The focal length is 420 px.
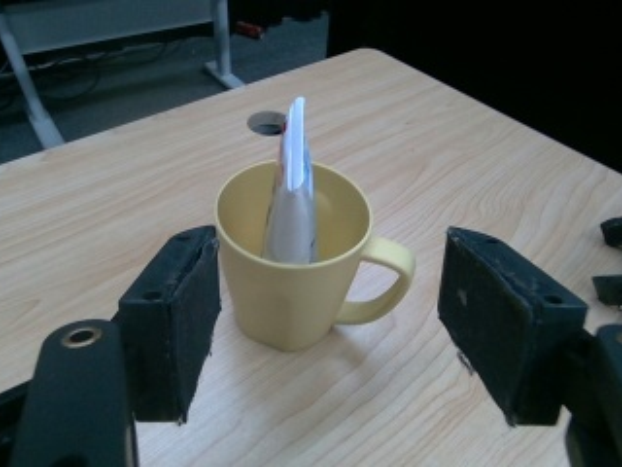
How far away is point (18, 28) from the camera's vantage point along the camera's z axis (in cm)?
128.2

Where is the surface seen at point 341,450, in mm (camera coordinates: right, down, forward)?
(17, 126, 245)

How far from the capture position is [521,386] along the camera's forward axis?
0.244ft

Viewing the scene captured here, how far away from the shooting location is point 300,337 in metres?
0.27

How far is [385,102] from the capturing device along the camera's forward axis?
0.52m

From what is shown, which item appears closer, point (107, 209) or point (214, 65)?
point (107, 209)

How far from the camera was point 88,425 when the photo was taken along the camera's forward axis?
49 millimetres

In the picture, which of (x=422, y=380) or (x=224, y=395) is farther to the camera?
(x=422, y=380)

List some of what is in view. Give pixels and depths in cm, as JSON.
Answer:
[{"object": "yellow mug", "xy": [290, 267], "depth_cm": 20.4}, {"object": "packet", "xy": [294, 183], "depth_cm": 16.1}]

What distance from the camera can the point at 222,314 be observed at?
11.69 inches

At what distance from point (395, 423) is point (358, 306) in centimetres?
7.3

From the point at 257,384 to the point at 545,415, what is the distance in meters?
0.21

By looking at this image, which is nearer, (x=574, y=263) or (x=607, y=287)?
(x=607, y=287)

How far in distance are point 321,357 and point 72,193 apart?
26.2 cm

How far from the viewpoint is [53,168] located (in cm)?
38.4

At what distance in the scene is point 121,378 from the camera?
0.06m

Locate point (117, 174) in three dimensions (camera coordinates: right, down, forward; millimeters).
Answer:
(-182, -56, 387)

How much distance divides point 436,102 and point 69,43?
1403 millimetres
